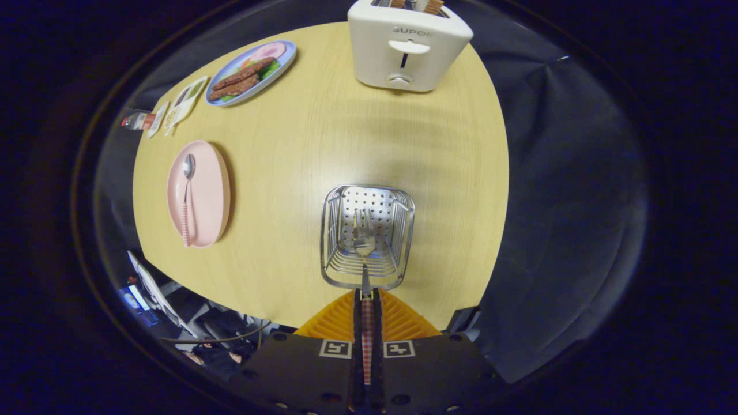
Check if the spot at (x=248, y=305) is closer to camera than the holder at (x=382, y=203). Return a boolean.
False
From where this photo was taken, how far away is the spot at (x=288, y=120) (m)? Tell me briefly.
0.234 metres from the camera.
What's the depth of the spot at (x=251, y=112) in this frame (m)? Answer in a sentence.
Its depth is about 0.227 metres.
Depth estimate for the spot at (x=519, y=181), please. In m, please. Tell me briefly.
Roughly 0.402 metres from the viewpoint.
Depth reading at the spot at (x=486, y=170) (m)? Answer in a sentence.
It's roughly 0.245 metres from the lens.
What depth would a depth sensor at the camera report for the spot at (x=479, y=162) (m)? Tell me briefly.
0.243 metres.
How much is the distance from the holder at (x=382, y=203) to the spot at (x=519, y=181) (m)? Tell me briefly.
Approximately 0.442 metres.
